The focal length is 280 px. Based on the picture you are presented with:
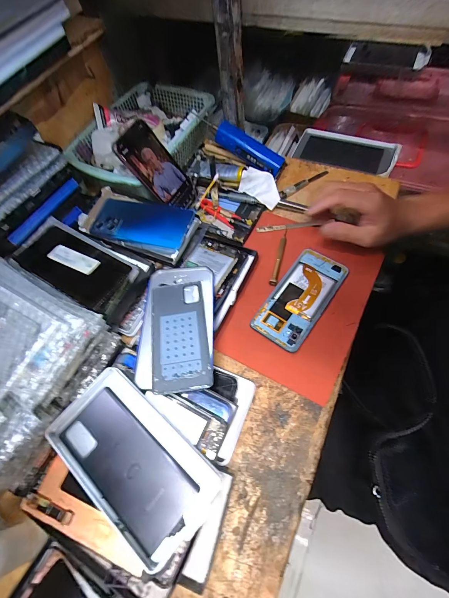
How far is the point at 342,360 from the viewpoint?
1.180 ft

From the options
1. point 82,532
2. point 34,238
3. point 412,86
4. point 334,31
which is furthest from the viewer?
point 412,86

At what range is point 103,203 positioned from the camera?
46.2 cm

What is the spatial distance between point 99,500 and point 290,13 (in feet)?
2.009

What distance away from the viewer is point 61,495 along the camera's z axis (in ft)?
0.965

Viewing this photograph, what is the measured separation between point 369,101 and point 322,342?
0.552 metres

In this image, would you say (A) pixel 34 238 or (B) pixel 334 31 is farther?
(A) pixel 34 238

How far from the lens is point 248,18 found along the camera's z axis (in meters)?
0.375

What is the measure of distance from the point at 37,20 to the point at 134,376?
1.415 ft

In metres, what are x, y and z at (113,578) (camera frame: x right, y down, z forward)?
(-0.107, 0.269, 0.269)

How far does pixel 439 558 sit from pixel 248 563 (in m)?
0.204

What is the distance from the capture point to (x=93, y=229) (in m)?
0.444

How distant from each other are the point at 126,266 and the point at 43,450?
235mm

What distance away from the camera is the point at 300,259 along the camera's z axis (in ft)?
1.400

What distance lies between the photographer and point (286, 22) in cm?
36.5

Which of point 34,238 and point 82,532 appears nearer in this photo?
point 82,532

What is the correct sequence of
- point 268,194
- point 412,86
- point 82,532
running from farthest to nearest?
point 412,86 → point 268,194 → point 82,532

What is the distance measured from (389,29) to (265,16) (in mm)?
154

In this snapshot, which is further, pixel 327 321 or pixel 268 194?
pixel 268 194

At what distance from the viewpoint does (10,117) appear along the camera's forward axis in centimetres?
34.6

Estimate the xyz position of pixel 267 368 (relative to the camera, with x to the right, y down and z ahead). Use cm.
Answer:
(5.6, 9.2, 36.9)

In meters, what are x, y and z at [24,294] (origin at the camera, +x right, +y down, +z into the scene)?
(-0.217, -0.005, 0.303)

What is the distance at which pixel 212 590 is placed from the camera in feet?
0.912
